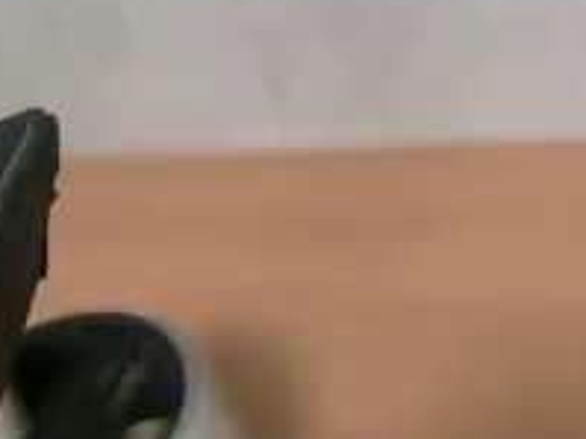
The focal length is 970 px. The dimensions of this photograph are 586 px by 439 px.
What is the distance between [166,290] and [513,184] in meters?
0.319

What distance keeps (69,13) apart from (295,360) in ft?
1.385

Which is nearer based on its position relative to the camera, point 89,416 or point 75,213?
point 89,416

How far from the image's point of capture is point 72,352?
504 millimetres

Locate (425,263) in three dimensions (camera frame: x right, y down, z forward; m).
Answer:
(0.110, 0.035, 0.789)

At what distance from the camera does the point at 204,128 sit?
0.980 meters

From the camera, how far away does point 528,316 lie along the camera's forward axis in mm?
705

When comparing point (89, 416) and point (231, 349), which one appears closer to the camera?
point (89, 416)

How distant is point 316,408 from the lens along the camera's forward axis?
0.696m

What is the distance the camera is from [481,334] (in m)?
0.706

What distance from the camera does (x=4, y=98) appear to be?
1.023 meters

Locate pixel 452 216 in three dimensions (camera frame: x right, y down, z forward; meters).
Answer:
(0.139, -0.004, 0.827)

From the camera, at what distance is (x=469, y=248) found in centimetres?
78.6

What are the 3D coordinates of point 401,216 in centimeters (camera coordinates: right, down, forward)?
(9.8, -0.4, 84.7)

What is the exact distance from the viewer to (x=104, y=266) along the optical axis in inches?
35.57

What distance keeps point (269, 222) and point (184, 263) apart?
0.283ft

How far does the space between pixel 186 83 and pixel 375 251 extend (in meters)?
0.267

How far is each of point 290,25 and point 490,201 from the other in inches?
9.35

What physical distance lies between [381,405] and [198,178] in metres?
0.381

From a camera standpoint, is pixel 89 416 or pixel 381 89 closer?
pixel 89 416

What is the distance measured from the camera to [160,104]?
977mm
